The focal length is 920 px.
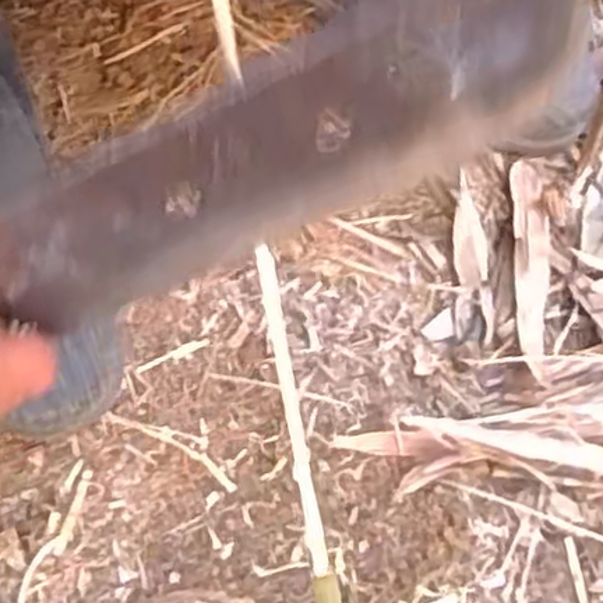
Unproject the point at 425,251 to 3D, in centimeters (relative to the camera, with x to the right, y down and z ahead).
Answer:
(7.4, -3.0, 55.3)

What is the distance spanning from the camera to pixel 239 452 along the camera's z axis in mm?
489

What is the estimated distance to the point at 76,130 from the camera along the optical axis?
50.7cm

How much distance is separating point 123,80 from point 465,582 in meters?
0.326

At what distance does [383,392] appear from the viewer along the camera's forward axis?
1.674ft

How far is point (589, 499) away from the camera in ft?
1.641

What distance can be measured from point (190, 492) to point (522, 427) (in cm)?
17.6

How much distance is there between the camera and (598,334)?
1.832 feet

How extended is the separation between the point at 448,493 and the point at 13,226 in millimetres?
293

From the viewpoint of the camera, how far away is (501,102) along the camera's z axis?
0.263m

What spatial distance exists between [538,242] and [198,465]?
9.60 inches

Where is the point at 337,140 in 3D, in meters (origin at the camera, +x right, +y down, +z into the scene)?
(0.010, -0.046, 0.264)

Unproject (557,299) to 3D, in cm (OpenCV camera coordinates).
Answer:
(15.4, -0.1, 56.2)

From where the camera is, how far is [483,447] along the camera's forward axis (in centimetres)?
47.1

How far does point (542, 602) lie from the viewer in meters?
0.485

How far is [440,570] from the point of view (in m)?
0.470
